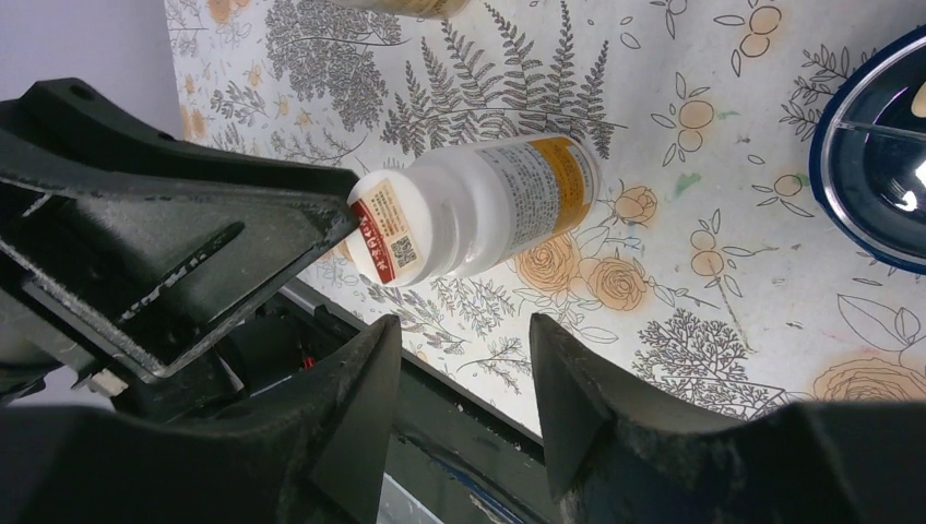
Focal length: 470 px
What does the white bottle near (454, 212) measure across (centimeters)? Roughly is fine.
=> 5
From this vantage point, how far off is the blue dish near (869, 137) (centimeters)? Roughly is fine.
=> 14
